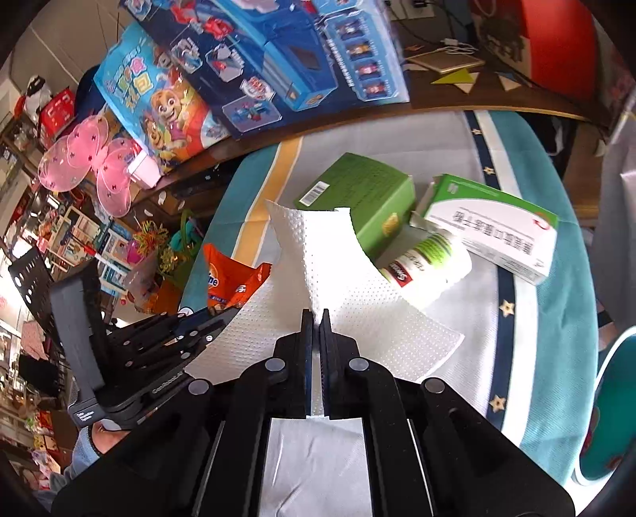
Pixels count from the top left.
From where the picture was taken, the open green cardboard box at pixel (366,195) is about 9 inches away.
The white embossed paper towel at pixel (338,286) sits 5 inches from the camera.
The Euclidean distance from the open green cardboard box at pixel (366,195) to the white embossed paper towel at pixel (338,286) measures 5 inches.
